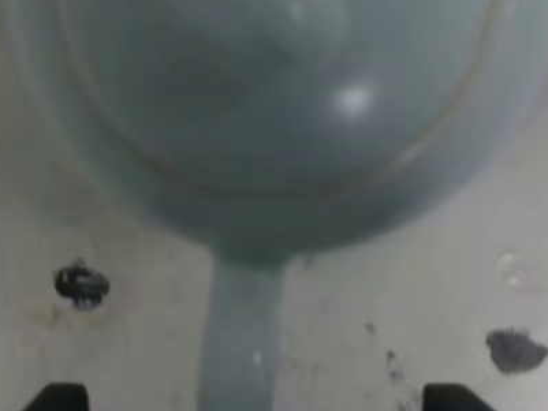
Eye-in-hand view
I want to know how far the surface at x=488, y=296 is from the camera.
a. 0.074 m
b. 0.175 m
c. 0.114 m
b
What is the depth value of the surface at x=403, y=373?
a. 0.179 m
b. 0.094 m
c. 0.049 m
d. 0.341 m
a
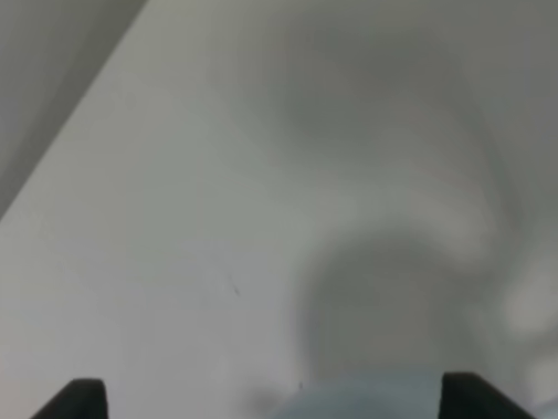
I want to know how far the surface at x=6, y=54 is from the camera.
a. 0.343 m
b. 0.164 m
a
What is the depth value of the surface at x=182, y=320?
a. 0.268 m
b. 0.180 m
a
